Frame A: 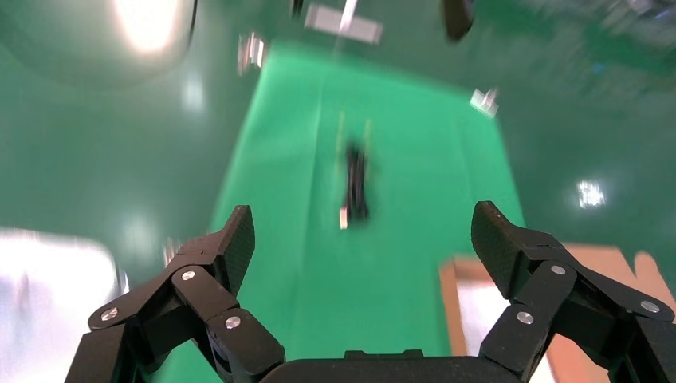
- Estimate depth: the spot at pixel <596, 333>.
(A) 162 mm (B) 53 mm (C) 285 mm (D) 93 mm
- (D)
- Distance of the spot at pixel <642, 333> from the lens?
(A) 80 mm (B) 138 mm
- (A)
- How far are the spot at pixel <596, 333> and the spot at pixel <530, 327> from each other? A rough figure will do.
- 31 mm
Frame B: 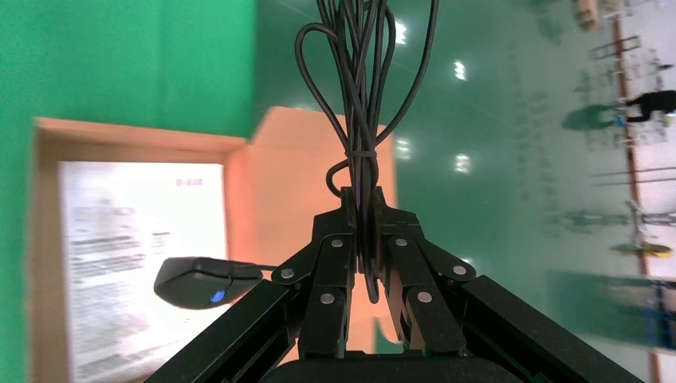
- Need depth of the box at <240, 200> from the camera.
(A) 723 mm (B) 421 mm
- (B)
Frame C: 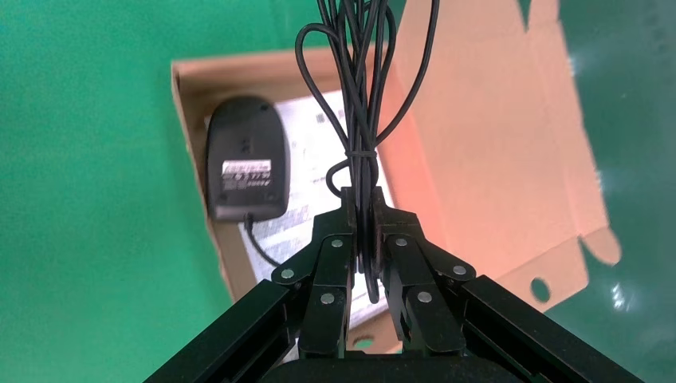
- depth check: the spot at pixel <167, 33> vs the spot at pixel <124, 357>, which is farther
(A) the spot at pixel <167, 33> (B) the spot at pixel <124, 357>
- (A)
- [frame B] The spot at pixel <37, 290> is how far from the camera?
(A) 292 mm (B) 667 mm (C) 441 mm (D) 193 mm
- (A)
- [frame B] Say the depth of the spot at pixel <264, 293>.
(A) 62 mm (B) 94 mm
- (B)
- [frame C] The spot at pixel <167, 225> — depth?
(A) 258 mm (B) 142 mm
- (A)
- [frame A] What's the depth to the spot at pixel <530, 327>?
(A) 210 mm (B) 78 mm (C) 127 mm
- (B)
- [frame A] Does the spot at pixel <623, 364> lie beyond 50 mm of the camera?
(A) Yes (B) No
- (A)
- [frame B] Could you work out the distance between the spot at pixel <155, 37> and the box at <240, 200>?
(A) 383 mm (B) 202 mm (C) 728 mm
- (B)
